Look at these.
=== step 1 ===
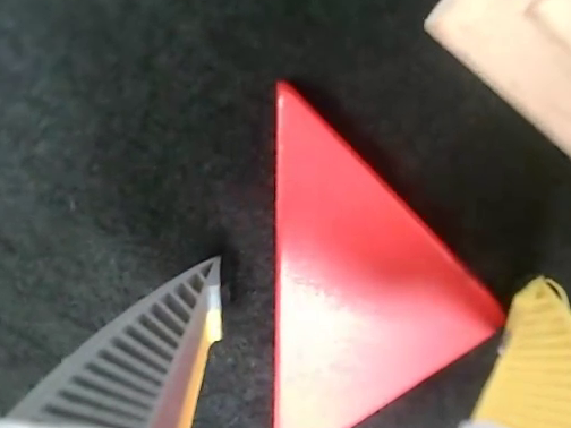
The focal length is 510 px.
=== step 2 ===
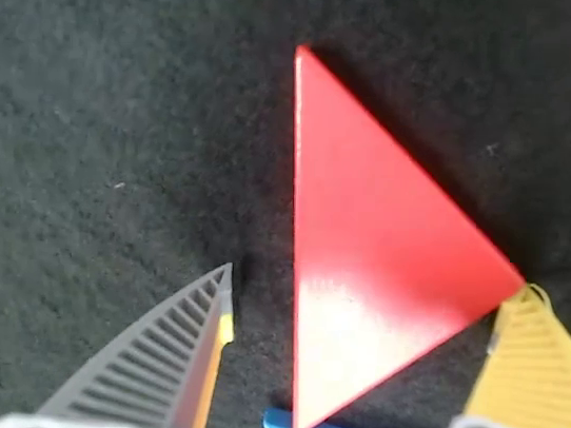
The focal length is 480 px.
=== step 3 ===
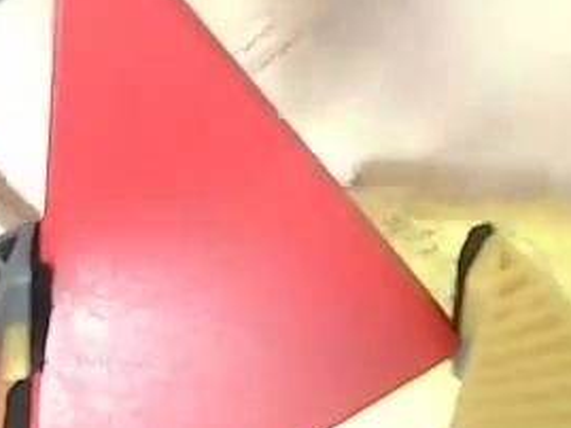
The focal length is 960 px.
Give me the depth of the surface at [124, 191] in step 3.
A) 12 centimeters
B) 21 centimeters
A
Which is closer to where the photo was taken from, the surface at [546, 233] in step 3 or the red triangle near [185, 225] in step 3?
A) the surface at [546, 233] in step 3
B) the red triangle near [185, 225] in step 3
B
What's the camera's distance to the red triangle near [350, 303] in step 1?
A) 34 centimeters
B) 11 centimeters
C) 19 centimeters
B
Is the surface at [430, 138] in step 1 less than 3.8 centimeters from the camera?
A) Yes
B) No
B
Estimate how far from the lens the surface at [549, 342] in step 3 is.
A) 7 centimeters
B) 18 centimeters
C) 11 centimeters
C
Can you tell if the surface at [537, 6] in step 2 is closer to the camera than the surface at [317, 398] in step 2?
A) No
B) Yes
B
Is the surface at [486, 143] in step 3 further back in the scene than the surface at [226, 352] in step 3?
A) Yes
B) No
A
